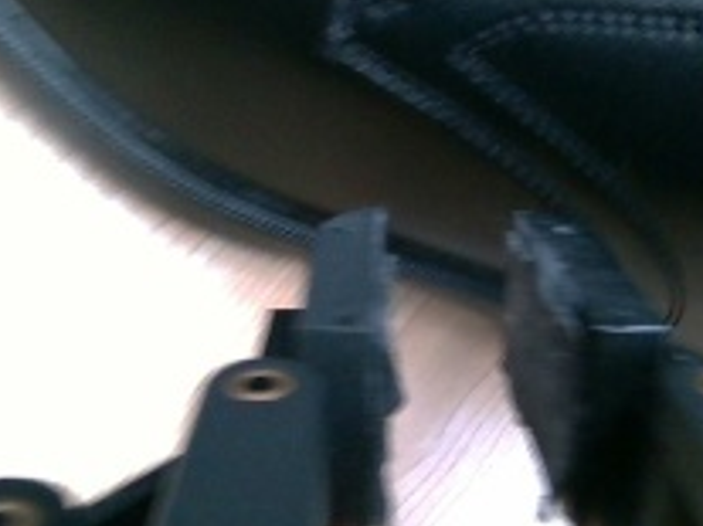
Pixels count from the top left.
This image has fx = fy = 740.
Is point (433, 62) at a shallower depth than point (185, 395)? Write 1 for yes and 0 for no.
1

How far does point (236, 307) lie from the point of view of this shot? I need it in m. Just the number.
0.155

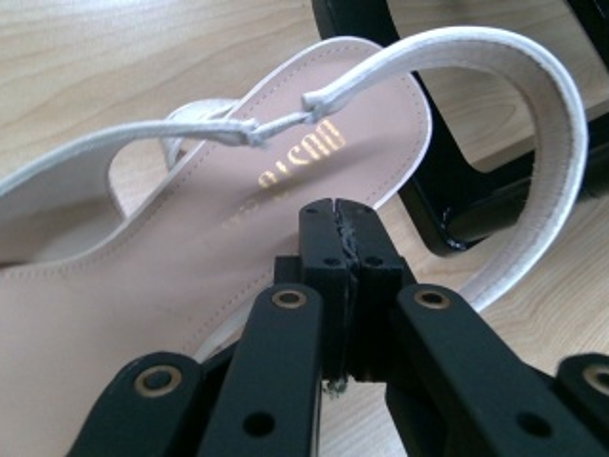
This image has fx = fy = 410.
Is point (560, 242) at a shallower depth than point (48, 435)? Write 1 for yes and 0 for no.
0

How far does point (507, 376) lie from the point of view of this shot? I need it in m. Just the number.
0.057

